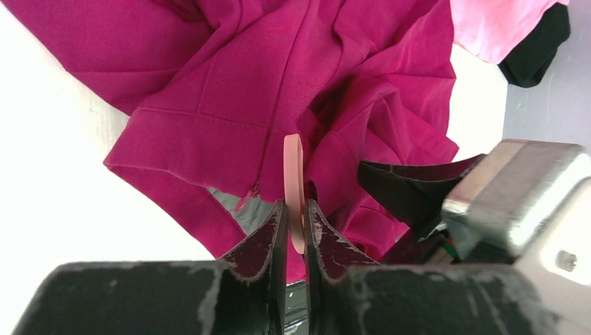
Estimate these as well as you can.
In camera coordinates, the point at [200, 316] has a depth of 3.0 cm.
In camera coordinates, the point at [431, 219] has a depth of 18.7 cm.
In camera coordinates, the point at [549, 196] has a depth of 8.5 cm.
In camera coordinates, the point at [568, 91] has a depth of 52.7 cm.
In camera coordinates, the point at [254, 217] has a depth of 27.6 cm.
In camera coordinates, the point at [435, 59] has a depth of 34.4 cm.
